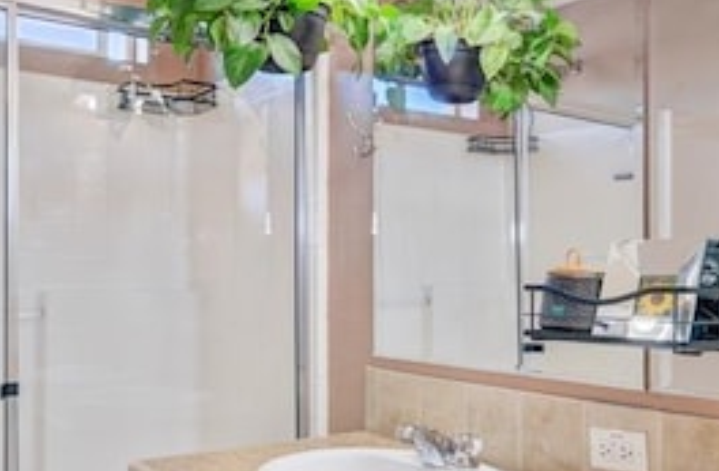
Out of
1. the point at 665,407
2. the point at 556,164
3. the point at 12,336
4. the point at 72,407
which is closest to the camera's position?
the point at 665,407

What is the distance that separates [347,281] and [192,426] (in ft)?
2.88

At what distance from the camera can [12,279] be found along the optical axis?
2034mm

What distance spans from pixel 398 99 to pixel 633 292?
0.80 meters

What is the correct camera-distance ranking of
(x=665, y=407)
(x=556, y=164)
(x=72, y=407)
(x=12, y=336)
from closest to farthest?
1. (x=665, y=407)
2. (x=556, y=164)
3. (x=12, y=336)
4. (x=72, y=407)

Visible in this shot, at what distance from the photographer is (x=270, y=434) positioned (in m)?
2.15

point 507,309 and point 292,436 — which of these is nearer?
point 507,309

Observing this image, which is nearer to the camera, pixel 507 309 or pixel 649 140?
pixel 649 140

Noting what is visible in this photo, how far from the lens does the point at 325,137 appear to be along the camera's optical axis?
210 centimetres

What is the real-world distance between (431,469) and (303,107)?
111 centimetres

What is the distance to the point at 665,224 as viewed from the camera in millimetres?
1292

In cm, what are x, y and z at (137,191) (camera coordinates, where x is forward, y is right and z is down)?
(260, -72, -13)

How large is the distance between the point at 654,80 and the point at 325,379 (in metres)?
1.11

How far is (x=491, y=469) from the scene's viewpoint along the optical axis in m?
1.42

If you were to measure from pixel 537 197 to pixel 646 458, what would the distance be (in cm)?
55

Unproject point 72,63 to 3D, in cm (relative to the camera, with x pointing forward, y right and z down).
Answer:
(242, -85, -50)

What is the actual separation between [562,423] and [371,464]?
0.42 meters

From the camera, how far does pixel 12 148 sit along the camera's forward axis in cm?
206

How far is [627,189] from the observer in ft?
4.51

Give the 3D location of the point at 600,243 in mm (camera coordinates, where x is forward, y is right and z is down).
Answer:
(1411, 441, 19)

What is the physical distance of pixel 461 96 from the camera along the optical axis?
1704 millimetres

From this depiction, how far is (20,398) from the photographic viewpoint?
2.21 m

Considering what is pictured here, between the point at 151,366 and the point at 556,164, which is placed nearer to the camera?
the point at 556,164
